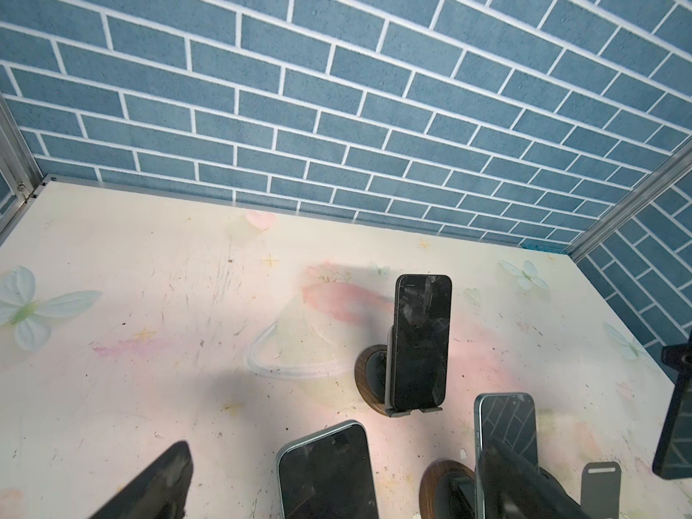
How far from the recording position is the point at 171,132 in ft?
1.536

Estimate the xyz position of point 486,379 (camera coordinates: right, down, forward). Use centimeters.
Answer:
(21.7, 17.5, 44.9)

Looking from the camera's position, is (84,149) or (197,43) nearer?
(197,43)

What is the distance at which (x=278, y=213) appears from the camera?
0.553 m

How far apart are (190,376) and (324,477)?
0.685 ft

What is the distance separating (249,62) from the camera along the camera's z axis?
0.425 m

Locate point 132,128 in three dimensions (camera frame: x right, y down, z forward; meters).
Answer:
(-0.331, -0.189, 0.454)

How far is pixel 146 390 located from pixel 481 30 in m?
0.617

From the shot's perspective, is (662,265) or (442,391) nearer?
(442,391)

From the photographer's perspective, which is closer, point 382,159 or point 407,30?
point 407,30

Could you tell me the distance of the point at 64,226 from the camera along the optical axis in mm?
399

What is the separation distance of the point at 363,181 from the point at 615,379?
583mm

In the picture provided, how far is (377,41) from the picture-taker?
0.437 meters

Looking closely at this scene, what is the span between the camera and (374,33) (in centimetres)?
43.0

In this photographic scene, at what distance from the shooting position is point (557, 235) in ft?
2.660

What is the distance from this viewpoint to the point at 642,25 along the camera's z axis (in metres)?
0.489

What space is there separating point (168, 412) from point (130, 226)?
281 mm

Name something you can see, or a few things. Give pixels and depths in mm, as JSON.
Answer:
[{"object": "silver-edged phone", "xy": [327, 472], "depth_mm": 195}]
